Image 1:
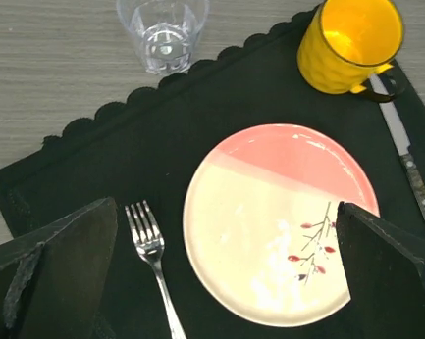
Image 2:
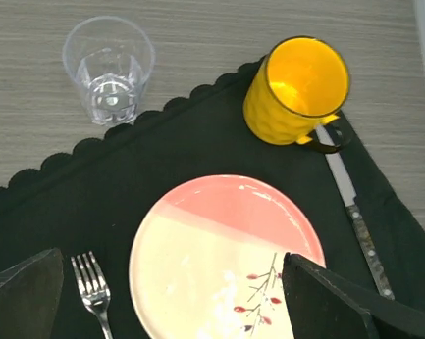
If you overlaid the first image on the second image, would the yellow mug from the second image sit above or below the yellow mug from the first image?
below
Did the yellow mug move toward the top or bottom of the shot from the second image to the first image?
top
